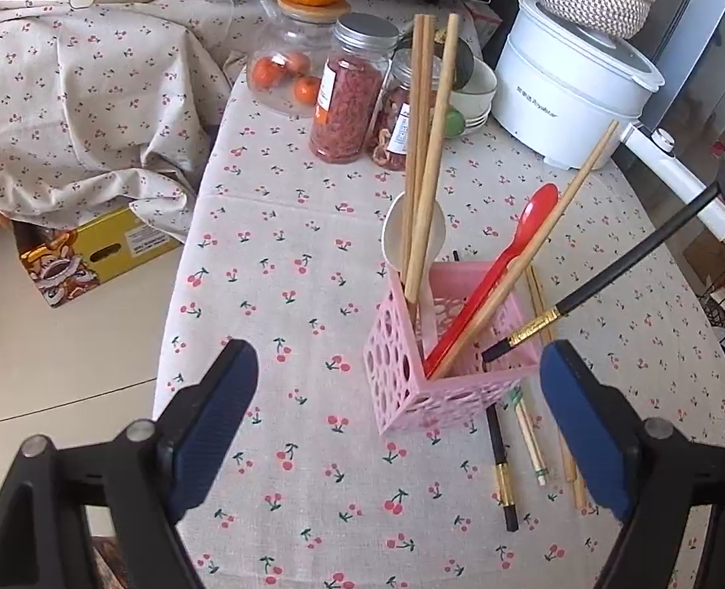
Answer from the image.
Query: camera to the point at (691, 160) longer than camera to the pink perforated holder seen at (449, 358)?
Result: yes
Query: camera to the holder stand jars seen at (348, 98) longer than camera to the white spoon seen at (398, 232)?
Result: yes
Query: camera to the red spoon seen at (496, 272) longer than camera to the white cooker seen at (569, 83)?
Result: no
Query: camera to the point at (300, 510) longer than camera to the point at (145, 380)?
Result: no
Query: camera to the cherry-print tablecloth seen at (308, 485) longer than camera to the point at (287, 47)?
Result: no
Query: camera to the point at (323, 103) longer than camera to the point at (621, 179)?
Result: no
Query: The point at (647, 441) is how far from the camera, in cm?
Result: about 6.7 centimeters
